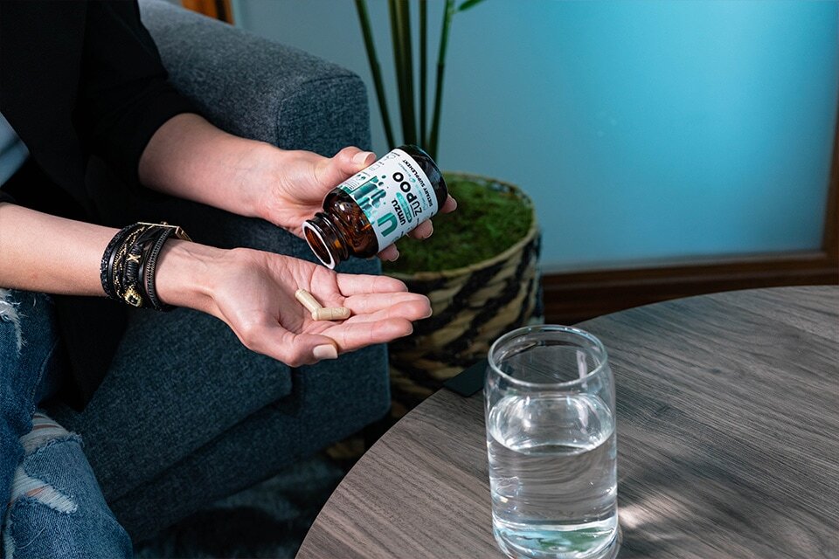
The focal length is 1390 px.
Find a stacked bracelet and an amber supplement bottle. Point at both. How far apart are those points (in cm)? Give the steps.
Stacked bracelet: at (135, 263), depth ≈ 111.8 cm
Amber supplement bottle: at (377, 207), depth ≈ 103.7 cm
Offset in the image plane ≈ 20.1 cm
Depth offset = 111.8 - 103.7 = 8.1 cm
Straight-line distance = √(offset in the image plane² + depth offset²) = √(20.1² + 8.1²) = 21.7 cm
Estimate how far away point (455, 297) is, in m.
1.438
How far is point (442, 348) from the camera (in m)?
1.460
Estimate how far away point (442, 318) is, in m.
1.445
